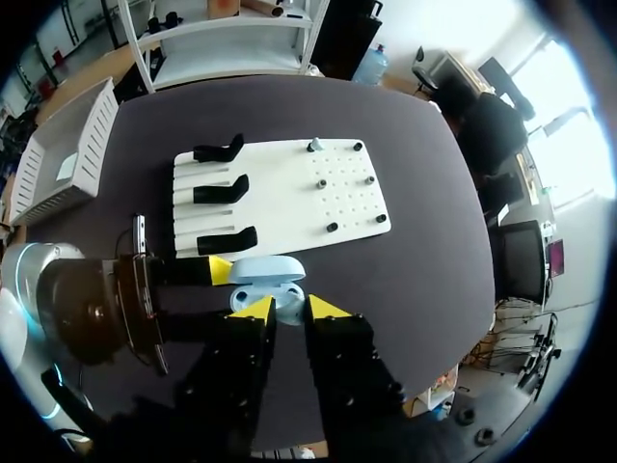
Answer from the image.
<question>Would you say the spot at pixel (305, 343) is behind the spot at pixel (340, 108), depth-wise, from the camera's view? Return JSON.</question>
<answer>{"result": false}</answer>
<question>Would you say the spot at pixel (424, 230) is behind the spot at pixel (144, 290), depth-wise, from the camera's view? Return JSON.</question>
<answer>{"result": true}</answer>
<question>Would you say the spot at pixel (364, 223) is behind the spot at pixel (471, 227), depth-wise, from the camera's view? Return JSON.</question>
<answer>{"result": false}</answer>
<question>What distance is the spot at pixel (286, 109) from the camera at? Report lengths in cm. Return JSON.</question>
<answer>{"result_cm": 30.8}</answer>
<question>What is the distance between the spot at pixel (424, 230) and the spot at pixel (286, 109), measured point to point? Report lengths in cm. Return JSON.</question>
<answer>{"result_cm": 31.7}</answer>
<question>I'd like to know the distance between the spot at pixel (471, 227) and the spot at pixel (305, 343). Report lengths in cm. Return JSON.</question>
<answer>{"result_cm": 44.4}</answer>
